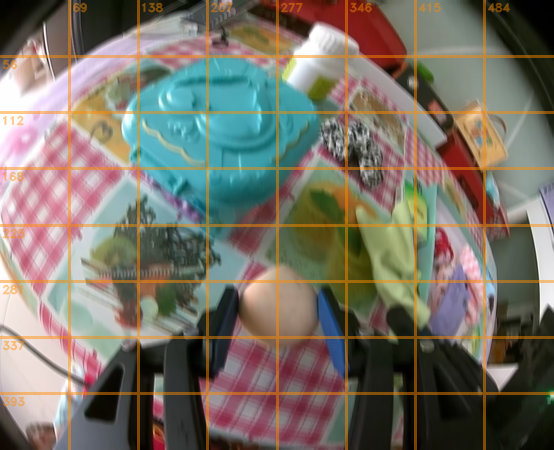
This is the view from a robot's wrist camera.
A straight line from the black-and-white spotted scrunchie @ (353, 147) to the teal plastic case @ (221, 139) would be 16 cm long.
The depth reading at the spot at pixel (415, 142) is 31 cm.
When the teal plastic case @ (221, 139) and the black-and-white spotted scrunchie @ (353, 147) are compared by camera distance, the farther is the black-and-white spotted scrunchie.
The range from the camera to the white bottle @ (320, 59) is 15 cm.
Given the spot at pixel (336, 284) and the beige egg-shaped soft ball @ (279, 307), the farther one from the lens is the spot at pixel (336, 284).
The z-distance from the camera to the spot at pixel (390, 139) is 27 cm.
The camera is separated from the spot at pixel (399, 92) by 33 cm.
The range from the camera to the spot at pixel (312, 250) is 17 cm.
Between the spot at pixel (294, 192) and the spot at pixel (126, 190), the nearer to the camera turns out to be the spot at pixel (126, 190).
